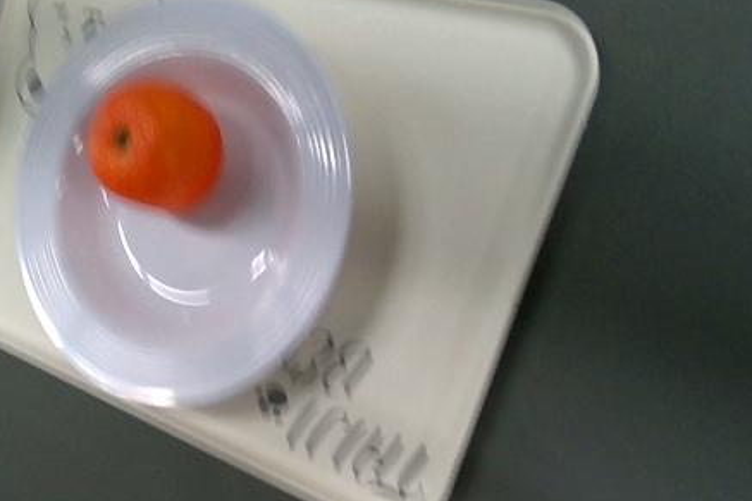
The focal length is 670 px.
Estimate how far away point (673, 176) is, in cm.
29.6
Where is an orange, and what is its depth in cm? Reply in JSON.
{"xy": [154, 138], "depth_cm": 33.8}
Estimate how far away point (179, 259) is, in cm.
40.2
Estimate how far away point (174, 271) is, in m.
0.403
